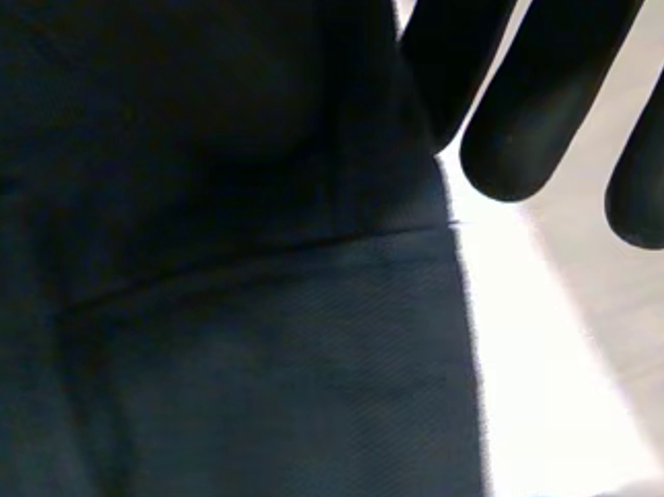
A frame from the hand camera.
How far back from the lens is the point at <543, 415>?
21.3 in.

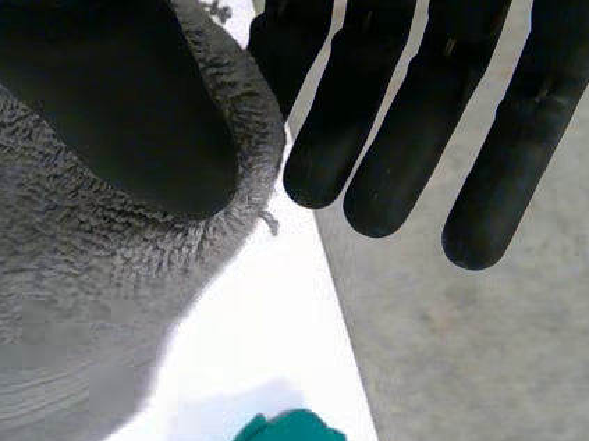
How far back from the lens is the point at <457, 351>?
26.2 in.

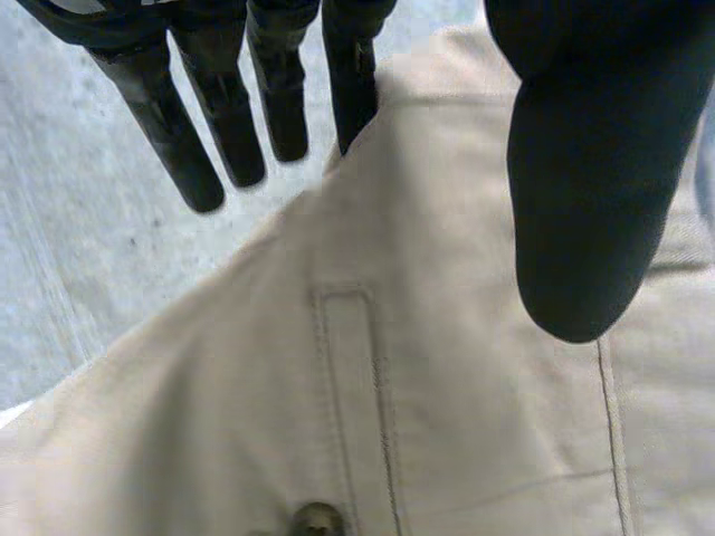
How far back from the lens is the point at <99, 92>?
21.7 in.

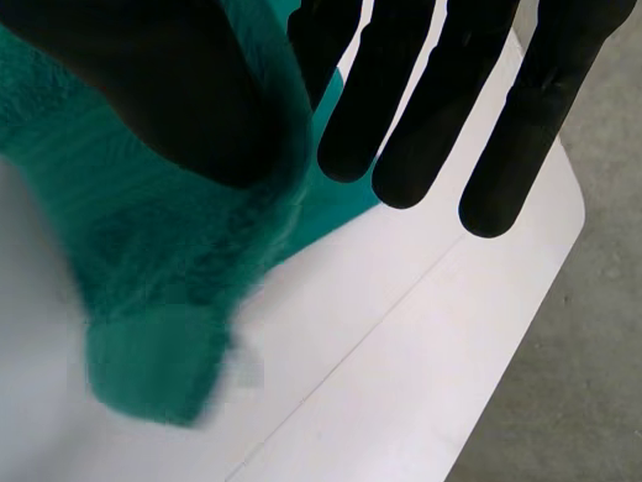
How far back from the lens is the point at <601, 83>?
24.0 in.

